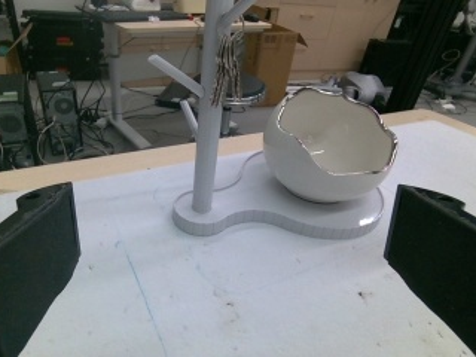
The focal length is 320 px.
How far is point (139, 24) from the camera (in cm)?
134.0
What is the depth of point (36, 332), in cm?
22.6
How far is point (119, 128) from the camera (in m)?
1.86
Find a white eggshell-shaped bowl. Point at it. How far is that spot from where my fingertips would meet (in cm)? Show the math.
Where the fingertips would meet: pixel (226, 199), depth: about 11.4 cm
White eggshell-shaped bowl: pixel (329, 142), depth: about 39.7 cm
Ahead = object depth - fingertip depth = 39.7 - 11.4 = 28.3 cm
Right of the fingertips: about 15.0 cm
Down from the fingertips: about -5.2 cm
Distance = sqrt(ahead^2 + right^2 + down^2) = sqrt(28.3^2 + 15.0^2 + (-5.2)^2) = 32.4 cm
